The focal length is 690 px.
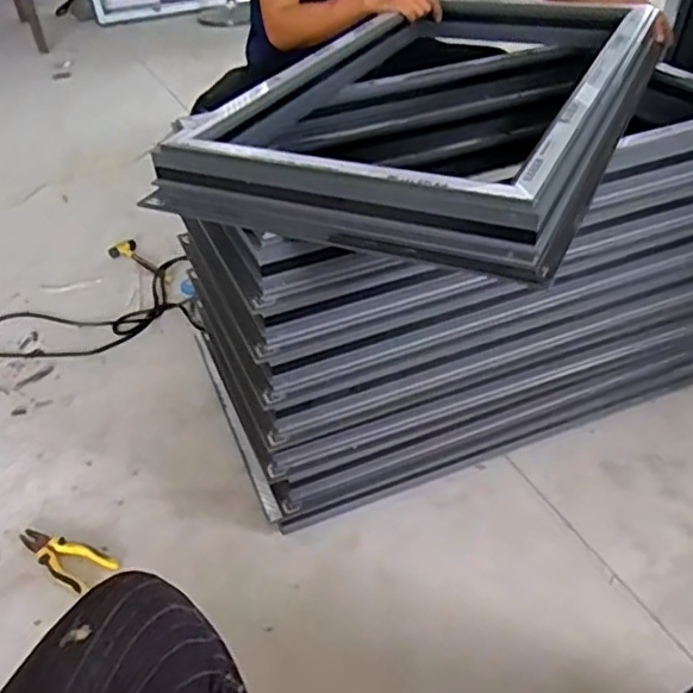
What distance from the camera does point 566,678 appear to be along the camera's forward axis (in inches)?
36.65

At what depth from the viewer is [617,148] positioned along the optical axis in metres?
0.992

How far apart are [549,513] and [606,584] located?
0.146 metres

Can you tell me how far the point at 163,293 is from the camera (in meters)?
1.752

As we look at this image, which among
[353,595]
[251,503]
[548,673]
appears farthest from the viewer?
[251,503]

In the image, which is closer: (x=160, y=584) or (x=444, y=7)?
(x=160, y=584)

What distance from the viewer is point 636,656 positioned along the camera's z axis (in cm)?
94.5

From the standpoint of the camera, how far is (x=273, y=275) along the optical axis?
0.864m

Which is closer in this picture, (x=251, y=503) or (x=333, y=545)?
(x=333, y=545)

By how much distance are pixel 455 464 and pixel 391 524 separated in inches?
6.51

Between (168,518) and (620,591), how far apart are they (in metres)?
0.752

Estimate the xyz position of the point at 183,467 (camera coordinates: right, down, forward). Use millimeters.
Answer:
(-308, 229, 1316)

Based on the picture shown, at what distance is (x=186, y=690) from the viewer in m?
0.513

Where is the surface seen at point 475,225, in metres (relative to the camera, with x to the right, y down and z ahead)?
(0.140, -0.131, 0.750)

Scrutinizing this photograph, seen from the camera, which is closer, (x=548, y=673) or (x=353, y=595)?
(x=548, y=673)

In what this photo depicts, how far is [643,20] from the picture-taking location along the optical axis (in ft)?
3.911

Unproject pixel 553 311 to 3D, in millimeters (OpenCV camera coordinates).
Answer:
(332, -57, 1115)

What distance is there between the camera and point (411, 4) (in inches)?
53.03

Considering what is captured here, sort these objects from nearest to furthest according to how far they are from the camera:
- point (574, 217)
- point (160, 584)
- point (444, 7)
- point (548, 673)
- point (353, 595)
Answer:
point (160, 584), point (574, 217), point (548, 673), point (353, 595), point (444, 7)

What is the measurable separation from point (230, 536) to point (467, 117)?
3.048 feet

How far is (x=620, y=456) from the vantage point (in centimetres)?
125.2

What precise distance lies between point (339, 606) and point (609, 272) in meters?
0.674

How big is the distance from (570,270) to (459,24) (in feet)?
2.171
